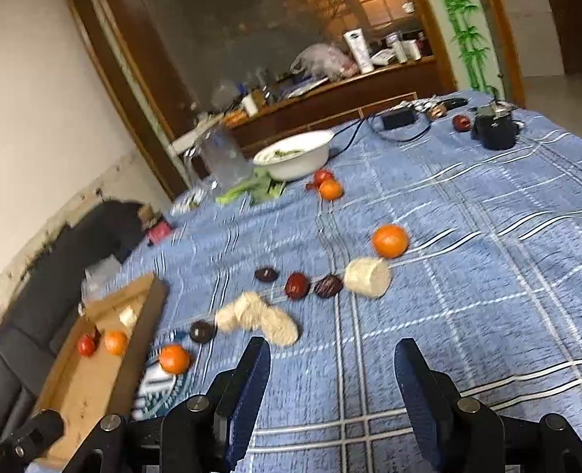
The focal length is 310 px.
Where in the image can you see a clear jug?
(223, 157)

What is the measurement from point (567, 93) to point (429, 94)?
2.875m

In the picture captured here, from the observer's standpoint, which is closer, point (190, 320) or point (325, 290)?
point (325, 290)

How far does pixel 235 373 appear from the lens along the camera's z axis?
0.095 meters

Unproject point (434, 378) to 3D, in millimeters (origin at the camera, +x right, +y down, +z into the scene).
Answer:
(46, 45, 83)

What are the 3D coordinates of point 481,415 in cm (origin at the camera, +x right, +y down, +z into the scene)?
(5.1, 4.9, 6.2)

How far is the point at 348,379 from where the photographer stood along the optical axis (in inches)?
7.78

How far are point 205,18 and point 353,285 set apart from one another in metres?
1.424

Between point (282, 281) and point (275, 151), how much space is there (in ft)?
1.135

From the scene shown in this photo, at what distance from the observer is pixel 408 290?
0.781 ft

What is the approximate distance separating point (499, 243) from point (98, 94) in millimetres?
2077

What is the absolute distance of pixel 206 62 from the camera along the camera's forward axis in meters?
1.273

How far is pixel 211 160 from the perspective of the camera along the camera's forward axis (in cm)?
61.8

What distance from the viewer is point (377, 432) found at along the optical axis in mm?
154

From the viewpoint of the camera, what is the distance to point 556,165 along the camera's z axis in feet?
0.849

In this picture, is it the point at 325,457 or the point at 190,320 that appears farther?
the point at 190,320

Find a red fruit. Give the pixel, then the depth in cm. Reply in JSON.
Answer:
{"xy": [330, 189], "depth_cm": 42.3}

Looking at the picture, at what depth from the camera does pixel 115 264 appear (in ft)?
3.196

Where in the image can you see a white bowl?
(295, 154)

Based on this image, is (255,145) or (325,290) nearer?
(325,290)
